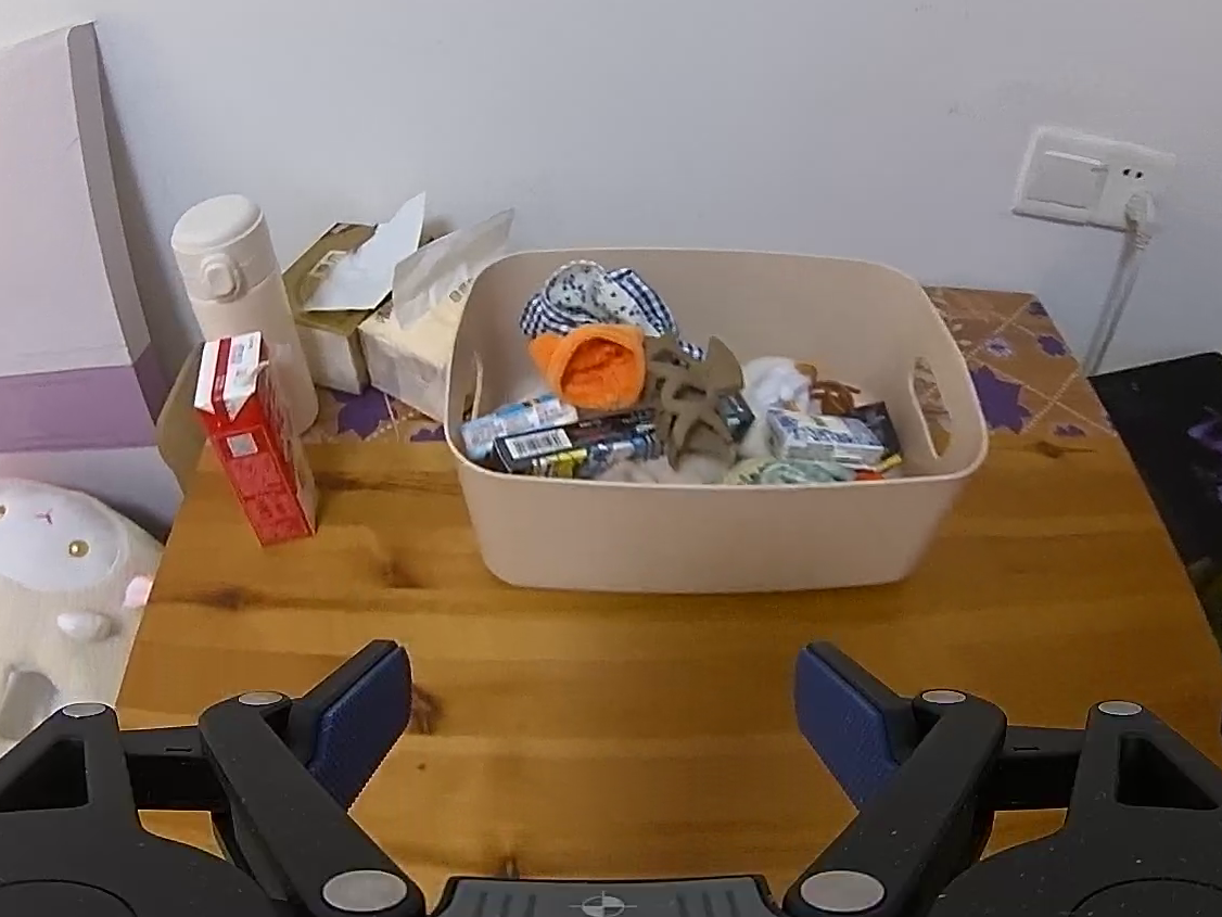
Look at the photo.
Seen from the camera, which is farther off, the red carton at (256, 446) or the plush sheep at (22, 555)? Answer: The plush sheep
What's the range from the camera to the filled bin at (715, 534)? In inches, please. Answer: 16.1 in
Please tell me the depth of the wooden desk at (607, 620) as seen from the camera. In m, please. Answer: 0.466 m
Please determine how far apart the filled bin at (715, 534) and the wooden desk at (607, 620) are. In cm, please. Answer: 9.6 cm
